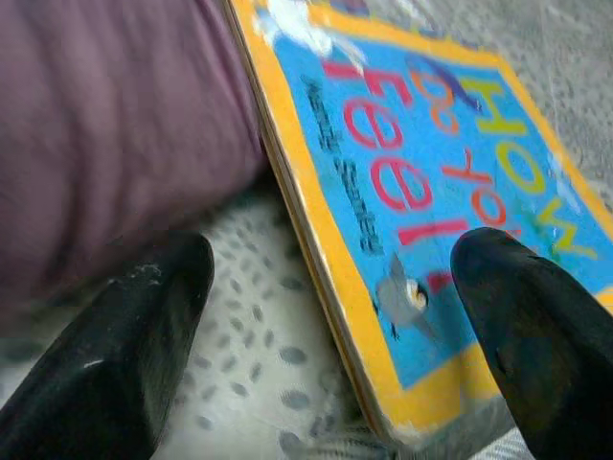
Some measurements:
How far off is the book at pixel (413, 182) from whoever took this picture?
About 135mm.
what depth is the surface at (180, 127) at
About 94mm.
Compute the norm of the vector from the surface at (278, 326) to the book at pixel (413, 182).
About 66mm.
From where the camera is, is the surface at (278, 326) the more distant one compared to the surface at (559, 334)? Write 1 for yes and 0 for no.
1
